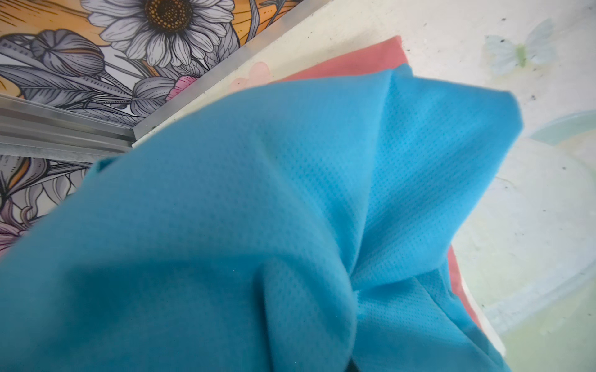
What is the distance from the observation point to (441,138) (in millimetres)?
75

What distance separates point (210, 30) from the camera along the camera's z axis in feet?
0.748

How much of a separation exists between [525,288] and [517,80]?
149mm

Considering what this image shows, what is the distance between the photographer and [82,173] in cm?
26.6

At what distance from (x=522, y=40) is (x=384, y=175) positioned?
0.196m

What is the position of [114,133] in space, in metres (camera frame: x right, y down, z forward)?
(-0.253, -0.062, 0.298)

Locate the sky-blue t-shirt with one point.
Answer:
(226, 225)

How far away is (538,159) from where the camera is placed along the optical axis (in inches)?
6.17

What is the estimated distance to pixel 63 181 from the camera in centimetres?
24.6

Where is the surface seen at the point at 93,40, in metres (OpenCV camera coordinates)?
(-0.185, -0.122, 0.195)

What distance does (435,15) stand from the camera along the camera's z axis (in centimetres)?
18.1

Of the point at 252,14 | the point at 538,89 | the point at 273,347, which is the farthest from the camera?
the point at 252,14

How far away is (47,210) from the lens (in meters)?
0.223

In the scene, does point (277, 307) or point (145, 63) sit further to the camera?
point (145, 63)

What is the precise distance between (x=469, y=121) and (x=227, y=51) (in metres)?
0.269

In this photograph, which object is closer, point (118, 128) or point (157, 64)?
point (157, 64)

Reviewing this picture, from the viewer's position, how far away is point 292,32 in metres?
0.223

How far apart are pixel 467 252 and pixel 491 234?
0.86 inches
